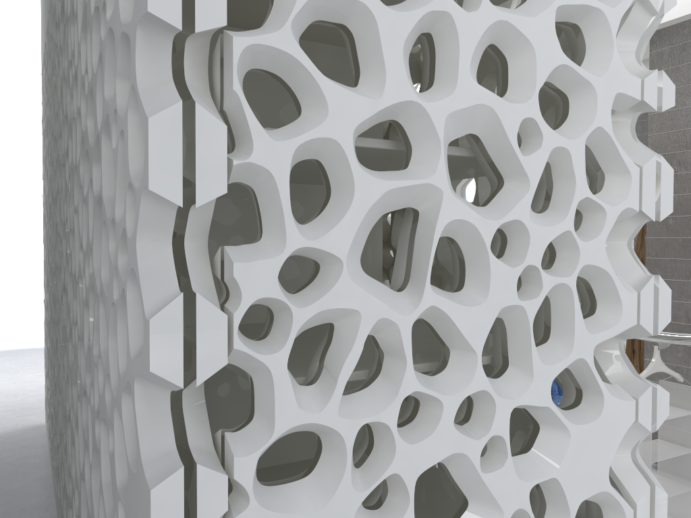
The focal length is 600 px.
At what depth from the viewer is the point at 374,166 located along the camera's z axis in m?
1.56

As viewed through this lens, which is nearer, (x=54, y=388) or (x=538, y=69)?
(x=538, y=69)

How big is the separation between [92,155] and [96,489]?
3.05 feet

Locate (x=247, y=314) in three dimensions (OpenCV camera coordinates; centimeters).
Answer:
(-32, 18, 195)

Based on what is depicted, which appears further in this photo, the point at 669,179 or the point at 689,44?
the point at 689,44

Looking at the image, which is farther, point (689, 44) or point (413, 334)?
point (689, 44)

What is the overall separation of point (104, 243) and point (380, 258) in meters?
1.03

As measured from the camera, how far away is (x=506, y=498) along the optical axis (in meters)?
1.25

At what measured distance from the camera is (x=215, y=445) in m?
1.05

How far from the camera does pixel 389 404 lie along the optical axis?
3.62 feet

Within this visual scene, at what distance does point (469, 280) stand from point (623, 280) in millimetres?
472

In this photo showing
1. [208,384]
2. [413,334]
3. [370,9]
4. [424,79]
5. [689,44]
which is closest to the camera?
[370,9]

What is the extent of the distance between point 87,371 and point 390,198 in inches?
47.0

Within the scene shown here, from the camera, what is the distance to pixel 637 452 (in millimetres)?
1553

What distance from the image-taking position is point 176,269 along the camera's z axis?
114 centimetres

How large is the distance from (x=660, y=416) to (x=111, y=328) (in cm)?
133

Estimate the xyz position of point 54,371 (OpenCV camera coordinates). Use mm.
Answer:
(-1744, 679, 3593)

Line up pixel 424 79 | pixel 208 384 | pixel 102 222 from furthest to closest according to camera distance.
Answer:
pixel 208 384 > pixel 102 222 > pixel 424 79

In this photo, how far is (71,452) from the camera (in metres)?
2.39

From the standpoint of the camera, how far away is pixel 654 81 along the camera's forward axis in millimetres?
1440

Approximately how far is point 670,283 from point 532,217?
3.00 meters

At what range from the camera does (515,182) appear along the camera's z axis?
127 centimetres

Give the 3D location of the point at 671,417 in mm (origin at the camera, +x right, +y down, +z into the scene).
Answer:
(1591, 772, 2918)
